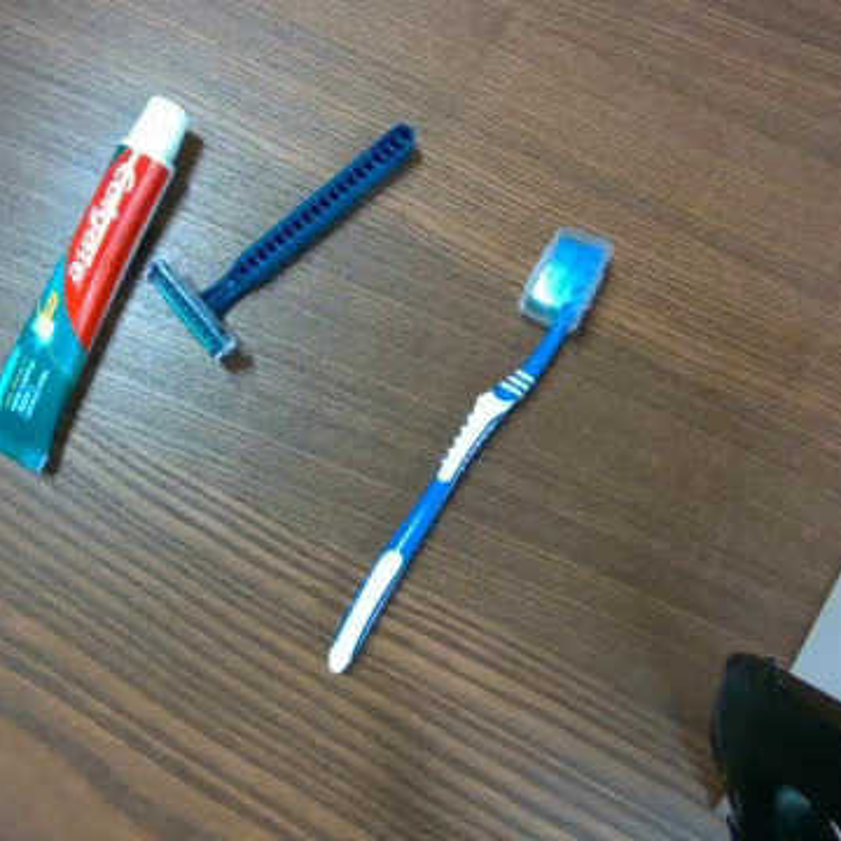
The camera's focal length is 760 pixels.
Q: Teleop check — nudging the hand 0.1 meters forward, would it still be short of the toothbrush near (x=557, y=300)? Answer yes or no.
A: Yes
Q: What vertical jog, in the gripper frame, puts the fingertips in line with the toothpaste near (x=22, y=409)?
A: Down by 47 millimeters.
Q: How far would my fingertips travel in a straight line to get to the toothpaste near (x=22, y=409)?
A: Approximately 224 millimeters.
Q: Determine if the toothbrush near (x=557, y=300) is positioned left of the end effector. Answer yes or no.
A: No
